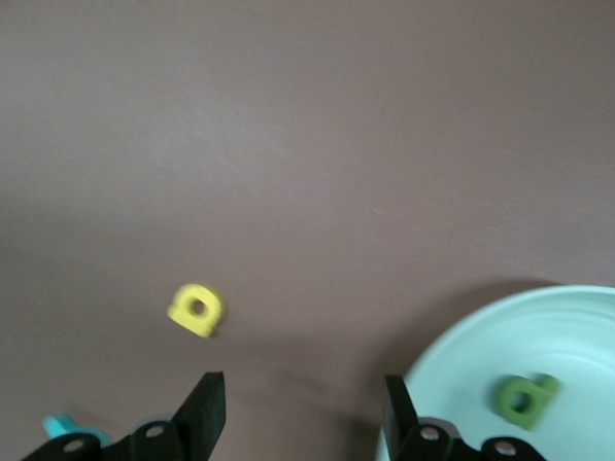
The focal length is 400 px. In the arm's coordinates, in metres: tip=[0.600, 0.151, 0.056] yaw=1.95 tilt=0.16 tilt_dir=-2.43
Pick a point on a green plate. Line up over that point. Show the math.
Green plate: pixel (591, 337)
Spot straight below the gripper: (318, 357)
Offset right in the image ≈ 0.149 m
Offset up in the image ≈ 0.010 m
Image right, in the arm's axes = (cos(yaw), sin(yaw)) = (cos(1.95), sin(1.95)) = (-0.370, 0.929)
Image up, in the arm's axes = (-sin(yaw), cos(yaw)) = (-0.929, -0.370)
Move = offset right * image right + offset up * image up = 0.149 * (-0.370, 0.929) + 0.010 * (-0.929, -0.370) = (-0.064, 0.135) m
Target = tip + move = (0.600, 0.151) + (-0.064, 0.135) = (0.536, 0.286) m
Distance to move = sqrt((-0.064)^2 + 0.135^2) = 0.149 m
Lined up already (within 0.02 m)? 0.149 >= 0.02, so no
